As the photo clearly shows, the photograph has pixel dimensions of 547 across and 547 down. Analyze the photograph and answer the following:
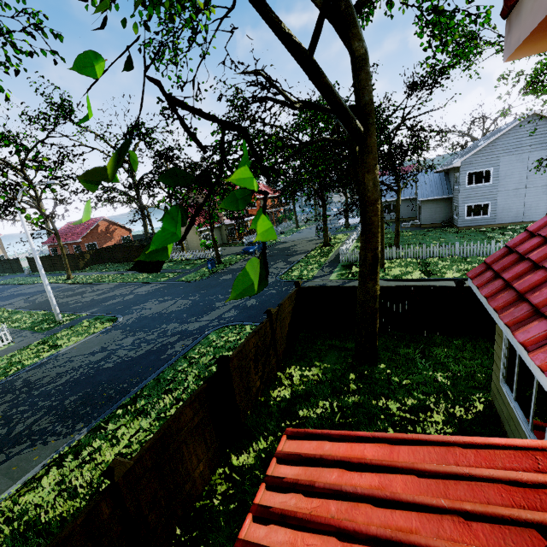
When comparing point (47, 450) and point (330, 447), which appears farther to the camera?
point (47, 450)

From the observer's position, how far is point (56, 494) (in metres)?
6.21

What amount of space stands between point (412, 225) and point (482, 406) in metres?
30.8

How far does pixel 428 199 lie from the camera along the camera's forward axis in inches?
1212

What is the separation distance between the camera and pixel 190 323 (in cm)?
1481

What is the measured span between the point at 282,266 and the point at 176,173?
924 inches

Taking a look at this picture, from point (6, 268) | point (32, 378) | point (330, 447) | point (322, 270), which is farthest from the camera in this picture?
point (6, 268)

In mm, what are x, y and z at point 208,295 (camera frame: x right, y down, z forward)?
(-4602, 1534, 19250)

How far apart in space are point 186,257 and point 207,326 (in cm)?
2287

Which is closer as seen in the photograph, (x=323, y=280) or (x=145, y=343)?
(x=145, y=343)

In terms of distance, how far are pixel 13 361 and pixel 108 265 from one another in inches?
1078

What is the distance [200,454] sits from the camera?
18.6 feet

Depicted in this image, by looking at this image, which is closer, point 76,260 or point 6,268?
point 76,260

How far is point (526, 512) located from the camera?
1.41 m

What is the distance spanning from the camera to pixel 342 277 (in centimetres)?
1886

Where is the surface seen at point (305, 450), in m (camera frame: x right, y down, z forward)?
(0.26, 1.47, 2.26)

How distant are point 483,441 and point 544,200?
32608mm

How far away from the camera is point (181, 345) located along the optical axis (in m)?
12.5

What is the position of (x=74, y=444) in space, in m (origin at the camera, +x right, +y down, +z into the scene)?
(-5.57, 4.80, 7.67)

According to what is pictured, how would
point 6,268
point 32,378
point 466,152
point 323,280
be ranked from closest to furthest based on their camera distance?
point 32,378 → point 323,280 → point 466,152 → point 6,268

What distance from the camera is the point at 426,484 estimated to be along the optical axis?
67.2 inches

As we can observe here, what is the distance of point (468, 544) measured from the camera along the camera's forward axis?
138 centimetres

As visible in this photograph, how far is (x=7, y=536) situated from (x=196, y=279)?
19500 mm
